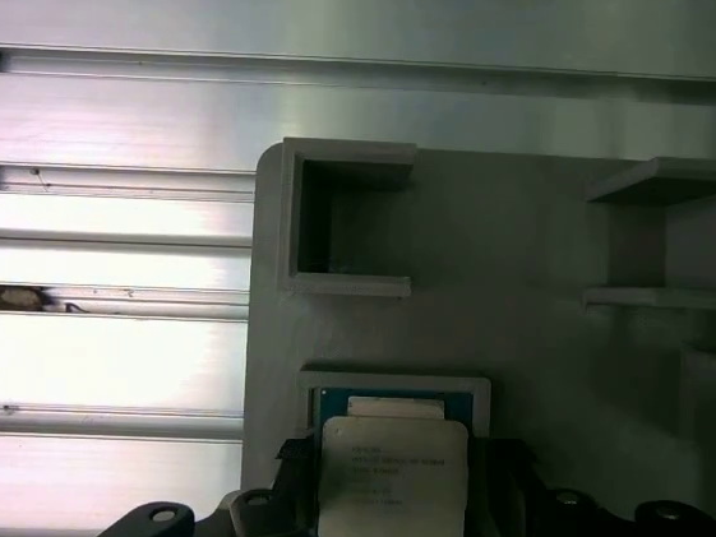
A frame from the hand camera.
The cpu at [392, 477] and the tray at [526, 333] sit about six centimetres from each other.
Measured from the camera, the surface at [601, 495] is sixteen centimetres away.
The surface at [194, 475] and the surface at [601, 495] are thirteen centimetres apart.
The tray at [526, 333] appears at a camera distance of sixteen centimetres.
